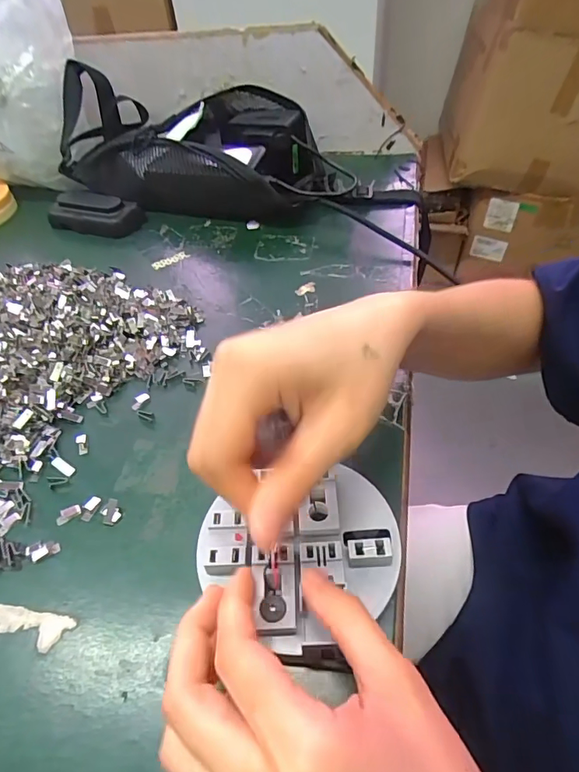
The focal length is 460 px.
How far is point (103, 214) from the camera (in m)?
0.492
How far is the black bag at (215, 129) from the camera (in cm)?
52.6
